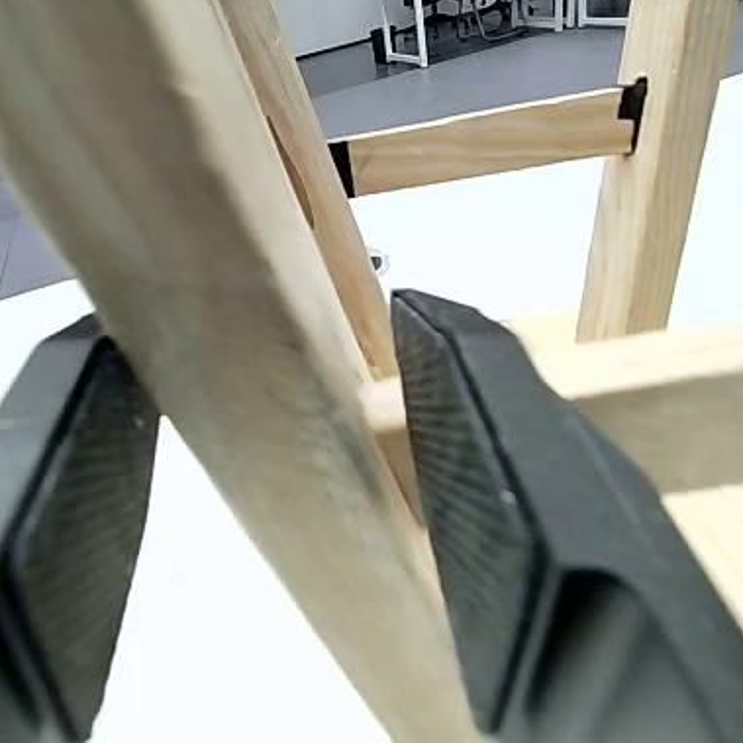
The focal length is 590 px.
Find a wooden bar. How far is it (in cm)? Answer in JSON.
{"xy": [516, 136], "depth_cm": 22.3}
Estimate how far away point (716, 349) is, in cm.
8.0
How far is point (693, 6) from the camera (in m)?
0.184
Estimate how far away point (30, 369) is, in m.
0.071
